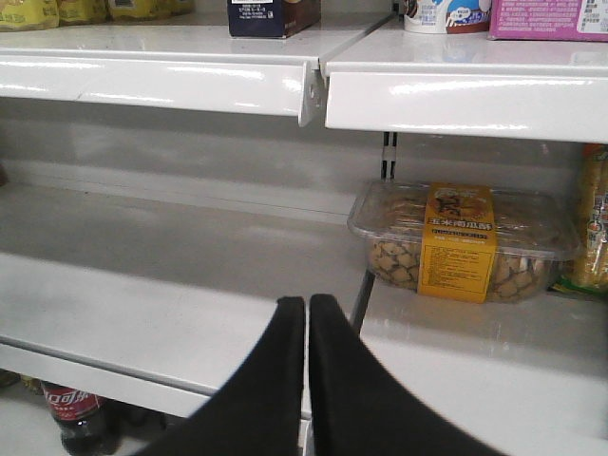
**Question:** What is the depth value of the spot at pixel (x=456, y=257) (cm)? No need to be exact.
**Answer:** 50 cm.

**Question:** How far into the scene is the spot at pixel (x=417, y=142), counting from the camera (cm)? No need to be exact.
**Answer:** 63 cm.

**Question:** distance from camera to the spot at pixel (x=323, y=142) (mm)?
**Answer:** 673 mm.

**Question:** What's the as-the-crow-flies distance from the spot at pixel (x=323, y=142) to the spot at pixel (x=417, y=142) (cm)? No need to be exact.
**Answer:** 13 cm.

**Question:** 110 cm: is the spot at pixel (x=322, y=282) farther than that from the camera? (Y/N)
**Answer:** N.

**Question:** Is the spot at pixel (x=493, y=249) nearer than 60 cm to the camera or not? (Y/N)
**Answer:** Y.

